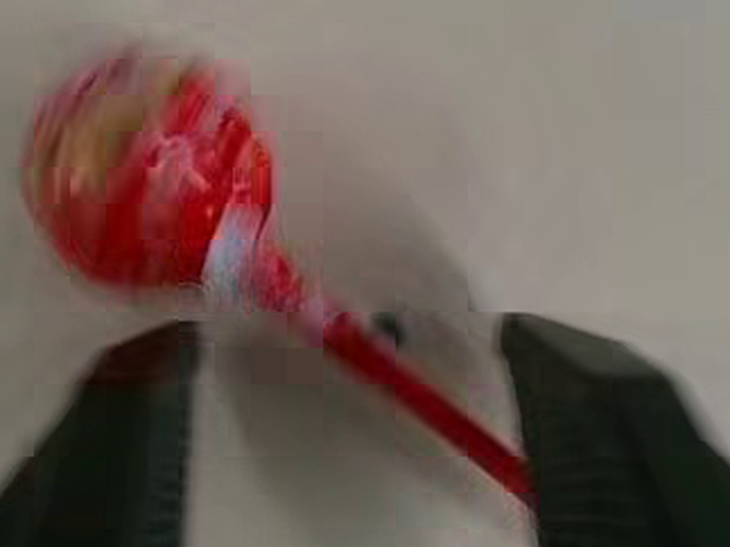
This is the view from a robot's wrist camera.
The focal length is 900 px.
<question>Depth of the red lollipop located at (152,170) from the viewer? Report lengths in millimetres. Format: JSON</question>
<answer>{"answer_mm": 91}</answer>
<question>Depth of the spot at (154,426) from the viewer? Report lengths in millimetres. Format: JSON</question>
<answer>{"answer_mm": 75}</answer>
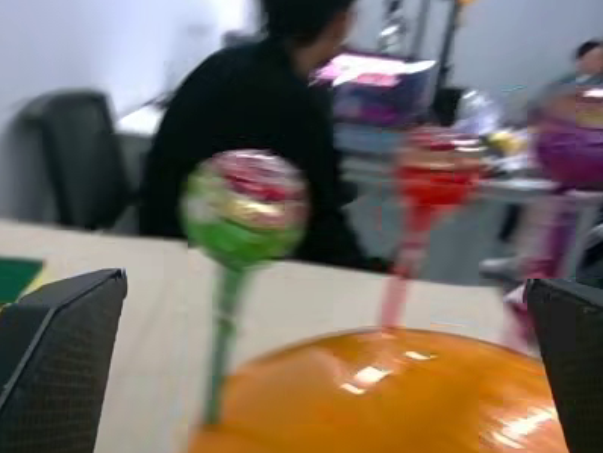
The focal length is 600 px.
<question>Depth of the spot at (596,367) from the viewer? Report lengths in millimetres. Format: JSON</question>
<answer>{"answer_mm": 83}</answer>
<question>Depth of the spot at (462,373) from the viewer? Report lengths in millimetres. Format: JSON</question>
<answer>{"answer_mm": 147}</answer>
